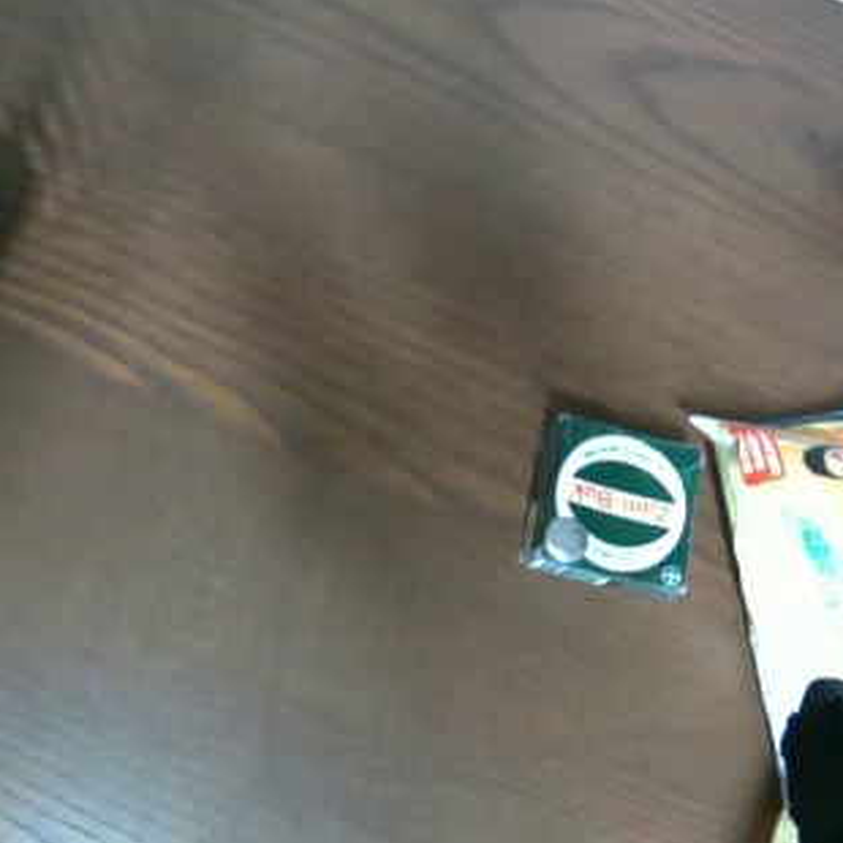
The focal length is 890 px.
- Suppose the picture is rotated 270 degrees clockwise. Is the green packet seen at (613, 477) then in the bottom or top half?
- Top
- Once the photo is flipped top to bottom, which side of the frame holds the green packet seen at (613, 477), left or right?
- Right
